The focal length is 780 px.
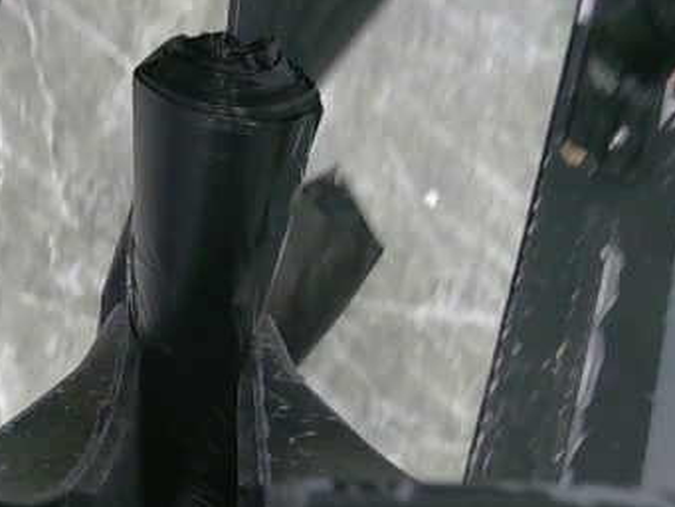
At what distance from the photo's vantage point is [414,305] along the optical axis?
55.5 centimetres

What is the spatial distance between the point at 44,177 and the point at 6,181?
0.083 ft

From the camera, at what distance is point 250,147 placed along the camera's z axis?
0.315 feet

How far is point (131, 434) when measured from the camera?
85 mm

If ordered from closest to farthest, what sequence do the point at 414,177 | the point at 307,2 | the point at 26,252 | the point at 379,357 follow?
the point at 307,2 < the point at 26,252 < the point at 379,357 < the point at 414,177

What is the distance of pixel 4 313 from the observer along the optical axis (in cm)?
48.1

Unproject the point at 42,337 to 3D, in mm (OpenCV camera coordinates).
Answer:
(-191, 55, 484)

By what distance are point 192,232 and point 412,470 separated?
451 mm

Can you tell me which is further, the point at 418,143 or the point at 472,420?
the point at 418,143

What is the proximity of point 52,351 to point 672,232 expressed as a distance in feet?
1.52

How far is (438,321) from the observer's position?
1.826 ft

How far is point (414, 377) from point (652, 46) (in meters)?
0.30

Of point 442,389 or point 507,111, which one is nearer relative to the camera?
point 442,389

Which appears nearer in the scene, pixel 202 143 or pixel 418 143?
pixel 202 143

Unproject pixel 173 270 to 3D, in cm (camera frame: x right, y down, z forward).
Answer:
(-2.3, 0.2, 10.6)

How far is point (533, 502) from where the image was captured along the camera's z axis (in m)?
0.04

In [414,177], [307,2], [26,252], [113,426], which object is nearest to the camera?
[113,426]

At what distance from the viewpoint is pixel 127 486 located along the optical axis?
69 millimetres

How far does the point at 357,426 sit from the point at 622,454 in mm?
186

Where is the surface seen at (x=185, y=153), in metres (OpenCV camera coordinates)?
(-0.019, -0.013, 0.096)

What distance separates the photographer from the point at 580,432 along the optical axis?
55.7 centimetres

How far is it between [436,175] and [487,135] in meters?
0.06

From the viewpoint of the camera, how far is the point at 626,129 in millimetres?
626
